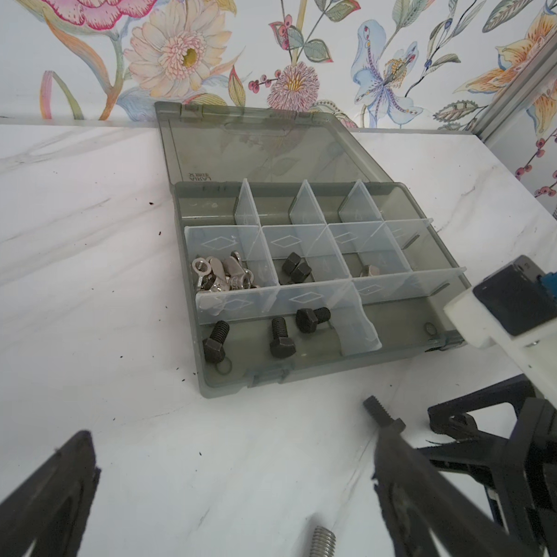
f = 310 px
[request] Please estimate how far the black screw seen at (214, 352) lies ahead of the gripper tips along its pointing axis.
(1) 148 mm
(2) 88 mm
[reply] 1
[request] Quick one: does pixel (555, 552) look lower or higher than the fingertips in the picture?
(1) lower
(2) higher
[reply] 1
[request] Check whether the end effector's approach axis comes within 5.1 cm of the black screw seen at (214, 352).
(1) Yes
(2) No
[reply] 2
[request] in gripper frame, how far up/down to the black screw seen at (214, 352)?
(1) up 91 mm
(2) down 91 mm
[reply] 2
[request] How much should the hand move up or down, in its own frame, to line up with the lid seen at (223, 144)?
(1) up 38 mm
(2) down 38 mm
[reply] 1
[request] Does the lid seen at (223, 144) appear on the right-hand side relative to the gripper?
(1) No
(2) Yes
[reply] 1
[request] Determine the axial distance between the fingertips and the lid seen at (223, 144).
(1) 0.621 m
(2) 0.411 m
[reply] 2
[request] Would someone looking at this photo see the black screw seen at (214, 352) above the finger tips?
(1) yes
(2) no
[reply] 1
